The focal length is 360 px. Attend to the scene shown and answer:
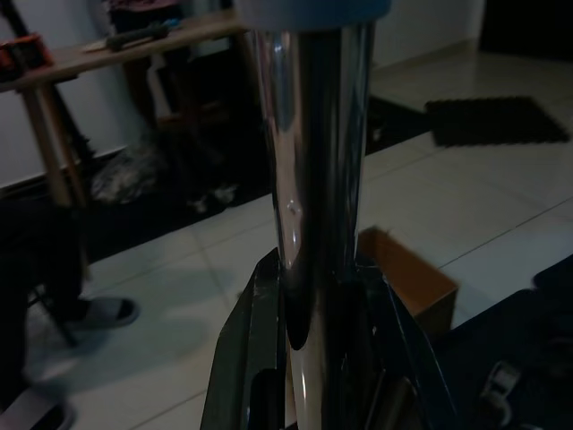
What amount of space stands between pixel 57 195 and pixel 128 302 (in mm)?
414

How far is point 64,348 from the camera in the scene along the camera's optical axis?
1.02m

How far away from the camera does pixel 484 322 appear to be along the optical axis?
2.915ft

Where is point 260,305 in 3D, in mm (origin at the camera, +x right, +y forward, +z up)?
(-6, 77, -19)

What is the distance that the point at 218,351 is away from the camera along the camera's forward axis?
71mm

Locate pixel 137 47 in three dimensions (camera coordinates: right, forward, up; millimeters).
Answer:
(-439, 1030, 497)

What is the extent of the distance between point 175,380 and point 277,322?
95.1 centimetres

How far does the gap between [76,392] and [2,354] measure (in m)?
0.21

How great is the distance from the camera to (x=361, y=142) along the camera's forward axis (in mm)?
66

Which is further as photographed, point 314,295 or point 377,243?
point 377,243

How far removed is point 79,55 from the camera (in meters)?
1.10

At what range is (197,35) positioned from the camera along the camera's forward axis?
1.04 m

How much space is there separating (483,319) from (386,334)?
0.98m

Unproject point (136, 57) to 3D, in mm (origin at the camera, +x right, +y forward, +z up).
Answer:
(-435, 1016, 459)

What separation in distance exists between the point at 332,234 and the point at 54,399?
1.07 metres

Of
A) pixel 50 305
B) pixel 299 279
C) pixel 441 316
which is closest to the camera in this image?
pixel 299 279

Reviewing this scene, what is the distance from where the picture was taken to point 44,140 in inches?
41.95

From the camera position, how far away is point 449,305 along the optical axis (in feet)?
2.63

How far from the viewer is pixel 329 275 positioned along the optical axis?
0.240 ft

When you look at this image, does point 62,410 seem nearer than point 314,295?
No

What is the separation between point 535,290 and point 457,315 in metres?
0.23

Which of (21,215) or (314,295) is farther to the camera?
(21,215)

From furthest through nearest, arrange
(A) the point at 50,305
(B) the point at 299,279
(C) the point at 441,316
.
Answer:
(A) the point at 50,305, (C) the point at 441,316, (B) the point at 299,279
